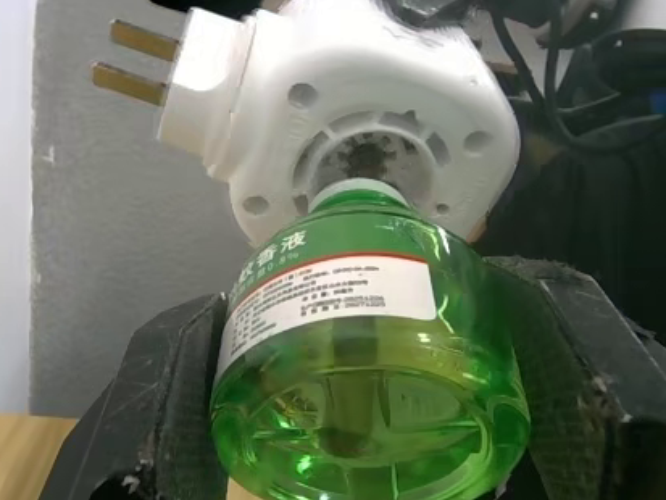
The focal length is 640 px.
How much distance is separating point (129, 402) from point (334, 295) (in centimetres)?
2.8

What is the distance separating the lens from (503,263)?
0.310 feet

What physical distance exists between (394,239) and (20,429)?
45.7 cm

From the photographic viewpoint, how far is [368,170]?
0.129 metres

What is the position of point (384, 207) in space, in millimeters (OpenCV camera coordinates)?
(8, -6, 98)

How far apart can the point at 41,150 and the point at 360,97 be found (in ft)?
1.974

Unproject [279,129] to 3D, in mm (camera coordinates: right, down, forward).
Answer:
(-10, -23, 121)

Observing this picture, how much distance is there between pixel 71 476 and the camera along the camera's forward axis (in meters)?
0.062

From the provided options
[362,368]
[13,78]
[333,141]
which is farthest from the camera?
[13,78]

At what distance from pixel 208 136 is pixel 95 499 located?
0.080m

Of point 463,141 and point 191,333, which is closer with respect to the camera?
point 191,333

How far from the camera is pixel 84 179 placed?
653 mm

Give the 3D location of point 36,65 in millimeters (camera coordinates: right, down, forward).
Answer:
(-289, -179, 608)

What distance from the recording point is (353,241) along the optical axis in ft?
0.292

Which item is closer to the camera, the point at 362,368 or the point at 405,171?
the point at 362,368

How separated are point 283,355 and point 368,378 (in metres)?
0.011

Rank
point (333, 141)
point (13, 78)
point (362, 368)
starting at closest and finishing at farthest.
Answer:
1. point (362, 368)
2. point (333, 141)
3. point (13, 78)

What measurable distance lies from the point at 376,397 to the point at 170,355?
26 mm

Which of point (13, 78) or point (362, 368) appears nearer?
point (362, 368)

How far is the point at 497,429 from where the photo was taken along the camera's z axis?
8.3 cm

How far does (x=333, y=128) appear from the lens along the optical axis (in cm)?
12.2

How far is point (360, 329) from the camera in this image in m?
0.078

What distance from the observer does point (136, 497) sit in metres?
0.061
